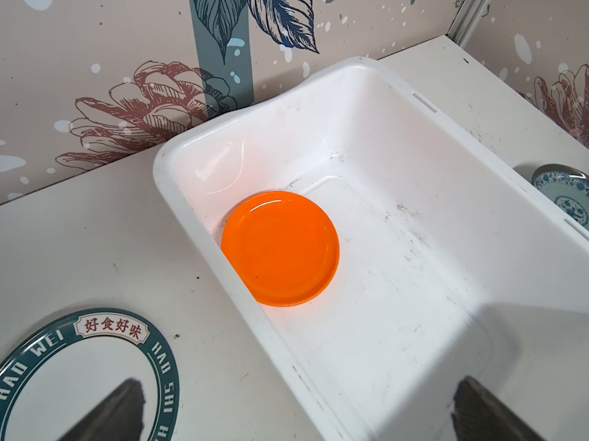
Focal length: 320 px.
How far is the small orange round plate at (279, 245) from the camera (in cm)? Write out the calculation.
Actual size ≈ 15.0 cm
Edges: (250, 198), (317, 294)
Size in the image = √((317 - 250)² + (294 - 198)²) = 117 px
Depth = focal length × actual size / size in the image = 320 × 15.0 / 117 = 41.0 cm
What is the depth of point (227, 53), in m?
0.48
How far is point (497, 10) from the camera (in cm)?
71.0
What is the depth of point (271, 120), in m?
0.37
